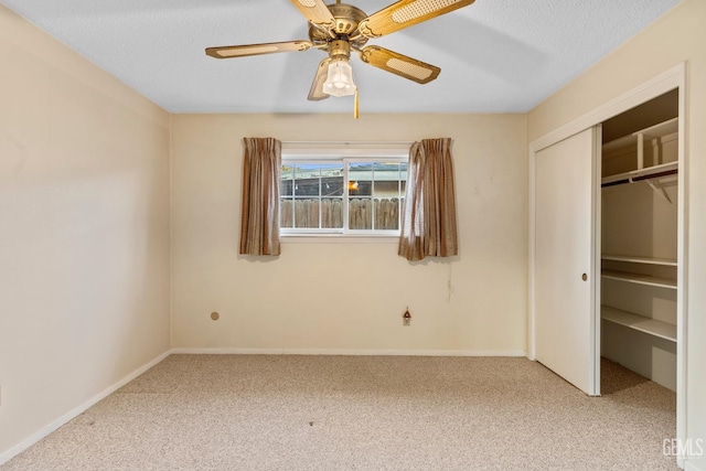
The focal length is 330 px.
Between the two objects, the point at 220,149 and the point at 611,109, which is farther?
the point at 220,149

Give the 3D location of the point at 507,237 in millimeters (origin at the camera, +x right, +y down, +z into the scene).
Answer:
(1492, 21, 3215)

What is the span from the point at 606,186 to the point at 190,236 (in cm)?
398

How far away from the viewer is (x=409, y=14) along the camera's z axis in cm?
128

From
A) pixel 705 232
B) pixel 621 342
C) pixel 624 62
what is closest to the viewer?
pixel 705 232

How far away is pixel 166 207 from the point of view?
125 inches

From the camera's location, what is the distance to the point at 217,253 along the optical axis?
129 inches

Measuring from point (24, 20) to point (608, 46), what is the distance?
11.2 feet

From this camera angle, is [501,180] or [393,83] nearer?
[393,83]

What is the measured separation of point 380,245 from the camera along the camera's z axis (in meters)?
3.26

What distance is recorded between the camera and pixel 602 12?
1.78 m

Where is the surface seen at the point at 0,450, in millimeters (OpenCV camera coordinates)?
(-1813, 1106, 1718)

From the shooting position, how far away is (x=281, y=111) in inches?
126

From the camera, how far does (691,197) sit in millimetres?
1652

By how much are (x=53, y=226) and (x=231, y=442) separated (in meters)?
1.65

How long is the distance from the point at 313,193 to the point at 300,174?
237mm

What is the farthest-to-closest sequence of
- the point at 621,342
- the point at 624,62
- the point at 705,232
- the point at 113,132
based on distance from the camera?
the point at 621,342
the point at 113,132
the point at 624,62
the point at 705,232

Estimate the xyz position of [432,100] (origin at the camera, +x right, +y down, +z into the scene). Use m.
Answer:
(0.70, -1.18, 2.93)

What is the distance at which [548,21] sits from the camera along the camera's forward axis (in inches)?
72.6

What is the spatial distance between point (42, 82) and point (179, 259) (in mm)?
1744

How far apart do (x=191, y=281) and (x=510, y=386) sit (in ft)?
9.73

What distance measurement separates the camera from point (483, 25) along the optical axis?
74.0 inches
